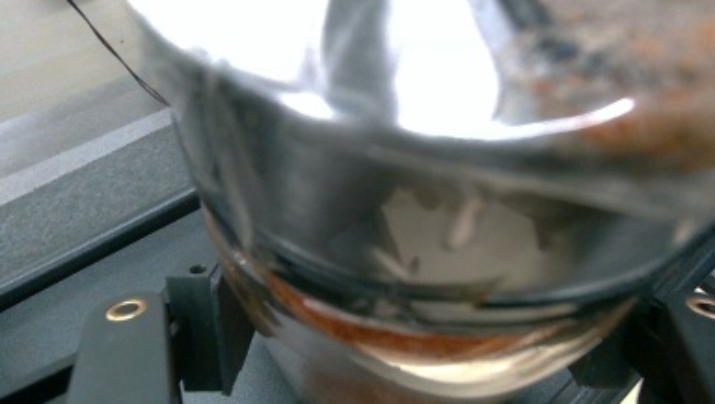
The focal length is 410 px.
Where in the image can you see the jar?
[442,207]

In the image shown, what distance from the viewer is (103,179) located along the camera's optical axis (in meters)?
1.258

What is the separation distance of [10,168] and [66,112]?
0.279 meters

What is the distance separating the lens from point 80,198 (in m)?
1.210

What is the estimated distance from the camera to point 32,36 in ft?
4.208

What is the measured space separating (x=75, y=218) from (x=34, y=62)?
600 millimetres

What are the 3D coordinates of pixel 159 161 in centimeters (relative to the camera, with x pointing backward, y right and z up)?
(-131.1, -65.0, 13.4)

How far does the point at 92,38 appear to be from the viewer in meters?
1.397

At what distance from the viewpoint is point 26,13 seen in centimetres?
124.1

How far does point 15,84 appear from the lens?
52.42 inches

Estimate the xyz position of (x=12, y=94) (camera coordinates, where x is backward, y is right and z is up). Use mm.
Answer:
(-1338, -1169, 365)

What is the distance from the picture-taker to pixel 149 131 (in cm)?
138.9

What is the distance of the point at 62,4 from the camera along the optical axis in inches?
50.72

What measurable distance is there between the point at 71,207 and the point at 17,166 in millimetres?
293
